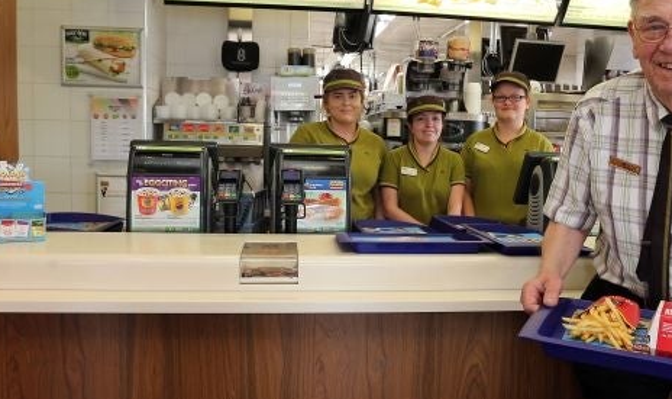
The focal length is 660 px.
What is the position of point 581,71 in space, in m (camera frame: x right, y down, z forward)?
(2.26, -1.17, 6.00)

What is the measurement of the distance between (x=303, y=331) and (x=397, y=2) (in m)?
2.91

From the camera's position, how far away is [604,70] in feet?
18.4

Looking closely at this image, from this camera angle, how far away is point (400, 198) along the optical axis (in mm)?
3658

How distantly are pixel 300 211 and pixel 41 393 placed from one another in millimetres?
987

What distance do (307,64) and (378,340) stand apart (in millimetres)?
3552

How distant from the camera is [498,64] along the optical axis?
5.50 m

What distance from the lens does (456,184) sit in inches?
140

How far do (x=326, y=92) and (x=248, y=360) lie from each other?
178 centimetres

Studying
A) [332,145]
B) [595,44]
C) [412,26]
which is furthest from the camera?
[412,26]

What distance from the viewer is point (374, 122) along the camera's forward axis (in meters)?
5.45

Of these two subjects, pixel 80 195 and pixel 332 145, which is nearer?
pixel 332 145

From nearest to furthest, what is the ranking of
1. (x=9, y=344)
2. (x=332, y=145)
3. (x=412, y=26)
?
(x=9, y=344) → (x=332, y=145) → (x=412, y=26)

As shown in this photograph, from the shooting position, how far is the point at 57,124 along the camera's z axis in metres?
4.45

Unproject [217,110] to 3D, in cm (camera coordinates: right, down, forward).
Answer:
(-83, -63, 473)

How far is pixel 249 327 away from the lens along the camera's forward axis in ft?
6.36

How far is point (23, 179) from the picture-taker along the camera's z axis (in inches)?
81.2

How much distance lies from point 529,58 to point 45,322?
445 centimetres

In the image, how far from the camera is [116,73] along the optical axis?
14.4 feet

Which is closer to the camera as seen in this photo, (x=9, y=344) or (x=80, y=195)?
(x=9, y=344)

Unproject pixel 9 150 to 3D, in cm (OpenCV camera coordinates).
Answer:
(-130, -20, 269)

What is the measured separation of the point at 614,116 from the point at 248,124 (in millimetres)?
3328

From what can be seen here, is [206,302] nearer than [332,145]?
Yes
